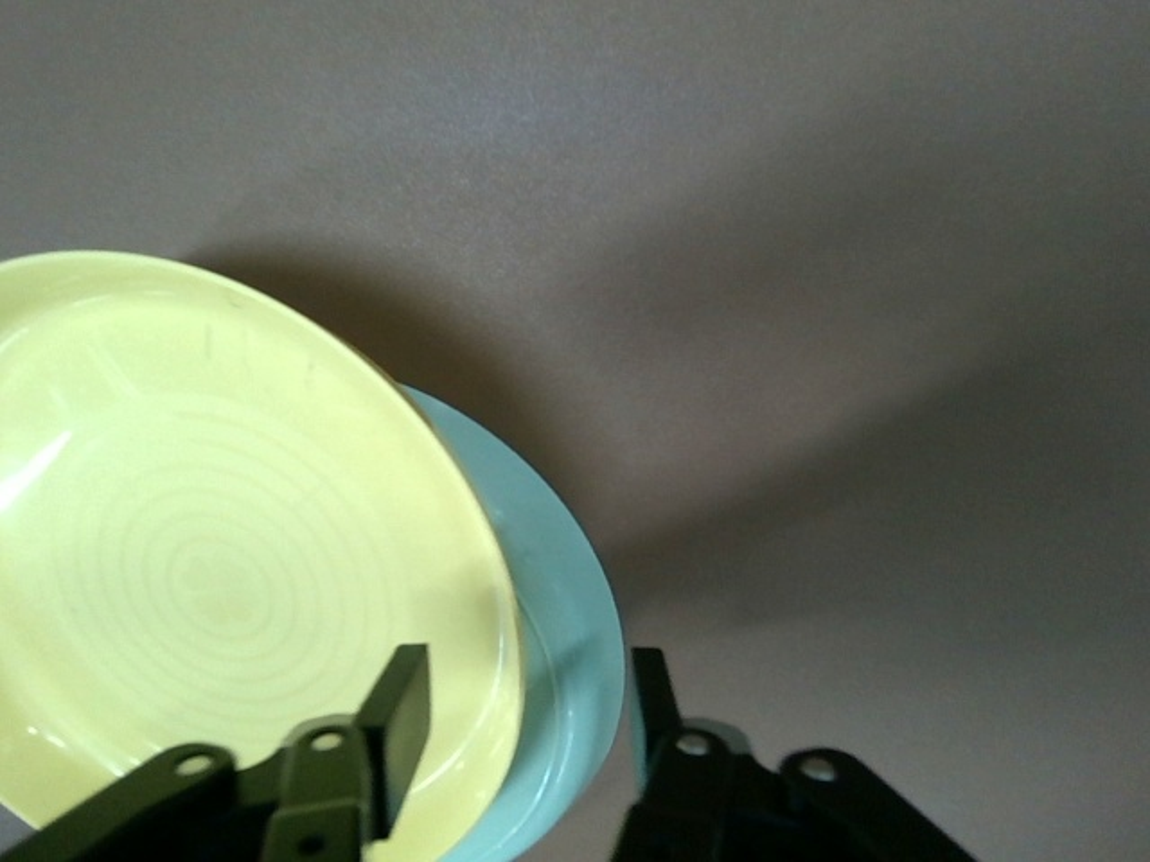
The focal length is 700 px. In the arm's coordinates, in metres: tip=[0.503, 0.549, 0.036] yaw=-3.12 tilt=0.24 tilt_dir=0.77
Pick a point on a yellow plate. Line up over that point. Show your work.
Yellow plate: pixel (238, 516)
Going straight down, the gripper lands at: (555, 628)
Error right in the image ~ -0.088 m
Error up in the image ~ 0.028 m
Image right, in the arm's axes = (cos(yaw), sin(yaw)) = (cos(-3.12), sin(-3.12)) = (-1.000, -0.022)
Image up, in the arm's axes = (-sin(yaw), cos(yaw)) = (0.022, -1.000)
Move = error right * image right + error up * image up = -0.088 * (-1.000, -0.022) + 0.028 * (0.022, -1.000) = (0.089, -0.026) m
Target = tip + move = (0.503, 0.549) + (0.089, -0.026) = (0.592, 0.523) m
Distance to move = sqrt(0.089**2 + (-0.026)**2) = 0.093 m
Lined up to begin with (within 0.02 m)? 0.093 >= 0.02, so no
